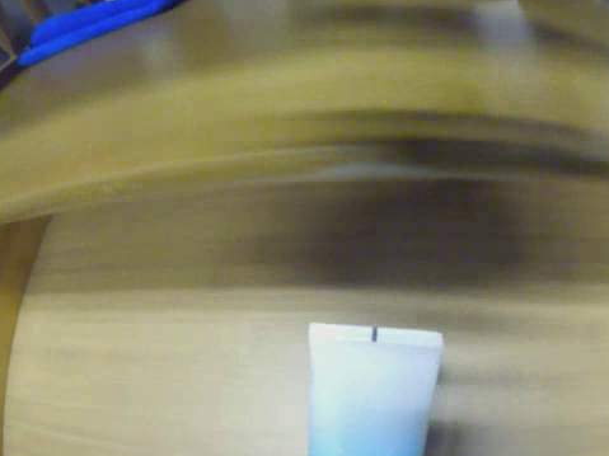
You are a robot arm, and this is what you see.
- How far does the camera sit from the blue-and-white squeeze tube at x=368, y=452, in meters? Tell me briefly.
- The distance from the camera to the blue-and-white squeeze tube at x=368, y=452 is 0.098 m.
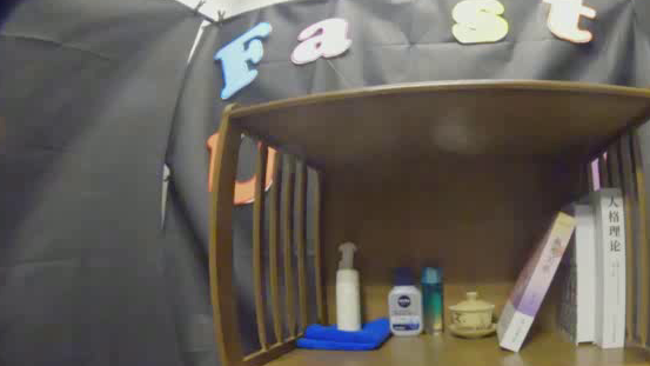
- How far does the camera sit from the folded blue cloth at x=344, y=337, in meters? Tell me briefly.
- The distance from the camera to the folded blue cloth at x=344, y=337 is 0.555 m.
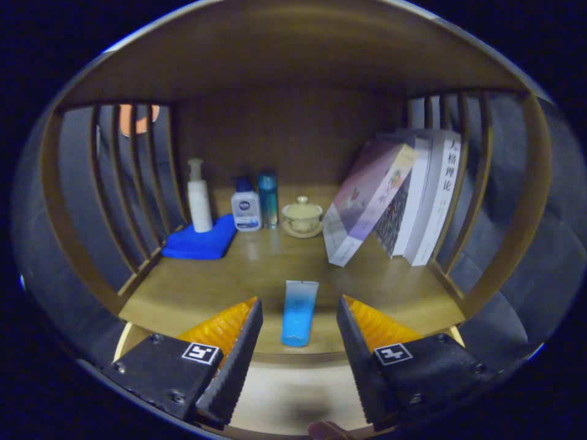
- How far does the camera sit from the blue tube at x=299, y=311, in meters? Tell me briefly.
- The distance from the camera to the blue tube at x=299, y=311 is 0.197 m.
